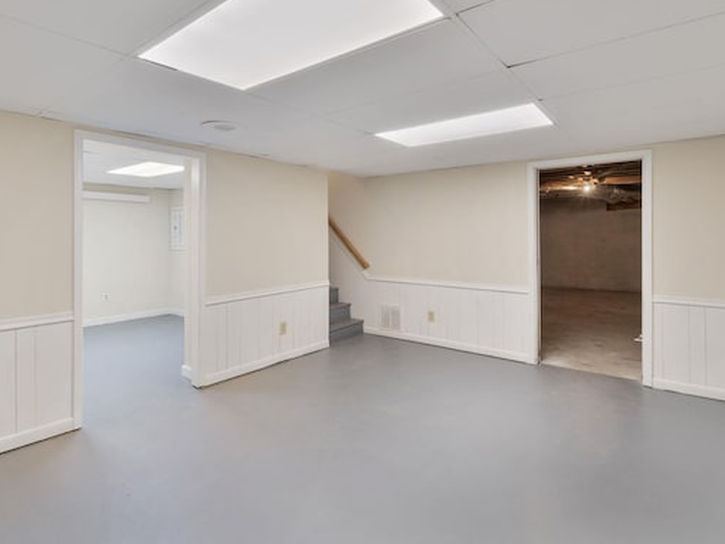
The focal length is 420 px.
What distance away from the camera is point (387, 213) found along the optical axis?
5.48 meters

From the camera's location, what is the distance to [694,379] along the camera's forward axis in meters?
3.60

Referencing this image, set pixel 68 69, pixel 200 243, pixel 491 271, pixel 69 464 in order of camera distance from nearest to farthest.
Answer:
pixel 68 69 → pixel 69 464 → pixel 200 243 → pixel 491 271

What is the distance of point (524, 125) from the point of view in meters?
3.19

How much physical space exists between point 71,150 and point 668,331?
15.8 ft

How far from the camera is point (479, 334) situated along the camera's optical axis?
4765 millimetres

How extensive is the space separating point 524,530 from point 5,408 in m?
2.95

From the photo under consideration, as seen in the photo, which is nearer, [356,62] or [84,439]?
[356,62]

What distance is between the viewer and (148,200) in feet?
21.5

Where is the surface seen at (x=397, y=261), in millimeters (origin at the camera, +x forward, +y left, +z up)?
(5451, -438, 136)

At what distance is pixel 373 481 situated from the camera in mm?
2231

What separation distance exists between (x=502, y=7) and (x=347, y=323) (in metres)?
4.43

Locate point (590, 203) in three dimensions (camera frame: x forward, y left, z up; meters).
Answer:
(10.71, -5.57, 1.67)

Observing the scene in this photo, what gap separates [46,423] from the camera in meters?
2.63

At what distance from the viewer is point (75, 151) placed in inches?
108

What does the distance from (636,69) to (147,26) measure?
7.05 feet

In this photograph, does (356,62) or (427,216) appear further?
(427,216)

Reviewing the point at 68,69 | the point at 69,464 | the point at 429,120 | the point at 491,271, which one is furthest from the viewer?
the point at 491,271

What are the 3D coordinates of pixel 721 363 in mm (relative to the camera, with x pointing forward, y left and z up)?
(3480, -2818, -722)

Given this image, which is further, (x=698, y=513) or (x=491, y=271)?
(x=491, y=271)

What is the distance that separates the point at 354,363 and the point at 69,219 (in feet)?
9.12

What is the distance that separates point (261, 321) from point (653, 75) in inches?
136

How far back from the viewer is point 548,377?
397 centimetres
